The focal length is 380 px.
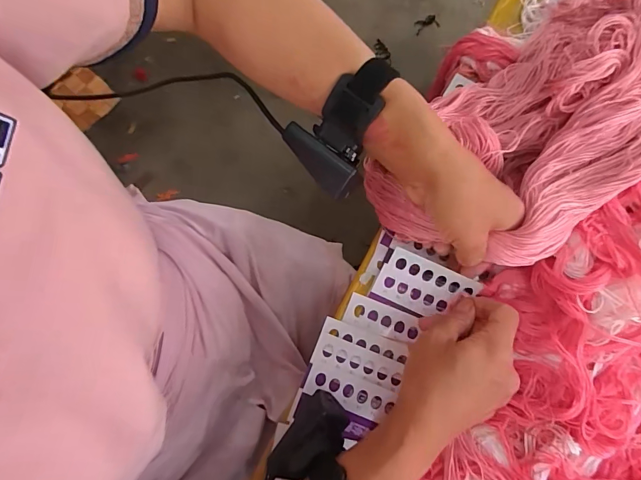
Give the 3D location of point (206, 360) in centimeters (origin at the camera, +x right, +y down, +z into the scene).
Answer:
(-10.8, 11.6, 37.3)

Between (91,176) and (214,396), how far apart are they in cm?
25.5

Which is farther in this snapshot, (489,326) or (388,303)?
(388,303)

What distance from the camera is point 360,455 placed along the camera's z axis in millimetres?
263

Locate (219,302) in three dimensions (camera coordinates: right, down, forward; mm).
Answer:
(-103, 64, 397)

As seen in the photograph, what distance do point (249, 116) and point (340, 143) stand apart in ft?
2.93

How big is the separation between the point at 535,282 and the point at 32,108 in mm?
369

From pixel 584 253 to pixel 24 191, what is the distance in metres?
0.37

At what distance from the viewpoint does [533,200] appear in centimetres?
29.9

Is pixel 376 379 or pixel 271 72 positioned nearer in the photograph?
pixel 271 72

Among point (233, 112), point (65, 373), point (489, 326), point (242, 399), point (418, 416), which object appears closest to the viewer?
point (65, 373)

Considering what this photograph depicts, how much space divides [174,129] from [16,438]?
1042 mm

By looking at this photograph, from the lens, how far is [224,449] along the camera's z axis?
0.42m

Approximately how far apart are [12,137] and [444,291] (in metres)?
0.32

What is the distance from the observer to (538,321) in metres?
0.31

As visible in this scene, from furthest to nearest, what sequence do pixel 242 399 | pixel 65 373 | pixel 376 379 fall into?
pixel 242 399
pixel 376 379
pixel 65 373

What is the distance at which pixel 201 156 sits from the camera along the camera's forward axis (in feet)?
3.63

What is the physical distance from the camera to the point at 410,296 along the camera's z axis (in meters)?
0.36

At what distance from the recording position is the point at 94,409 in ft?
0.74

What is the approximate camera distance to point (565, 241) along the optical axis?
0.30 metres

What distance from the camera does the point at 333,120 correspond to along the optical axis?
283 millimetres

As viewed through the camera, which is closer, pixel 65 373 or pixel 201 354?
pixel 65 373

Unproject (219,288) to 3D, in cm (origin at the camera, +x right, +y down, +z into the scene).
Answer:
(-10.6, 5.2, 40.8)
